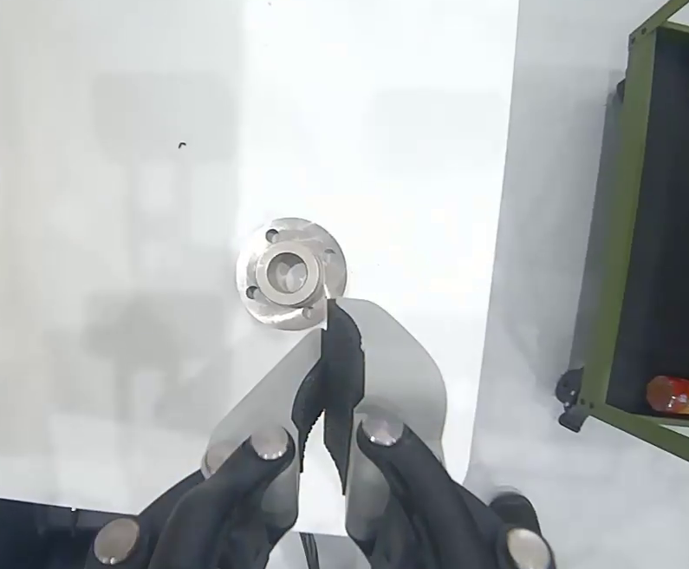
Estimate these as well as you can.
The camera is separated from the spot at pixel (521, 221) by 880 millimetres.
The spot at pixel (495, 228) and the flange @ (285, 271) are 110 millimetres apart.
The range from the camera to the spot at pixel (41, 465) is 214 millimetres.
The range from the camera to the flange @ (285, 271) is 208 millimetres.
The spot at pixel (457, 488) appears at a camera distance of 73 millimetres.
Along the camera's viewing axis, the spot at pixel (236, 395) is 216 millimetres out.
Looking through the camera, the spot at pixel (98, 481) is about 214 millimetres away.
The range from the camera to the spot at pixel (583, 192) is 881 millimetres.
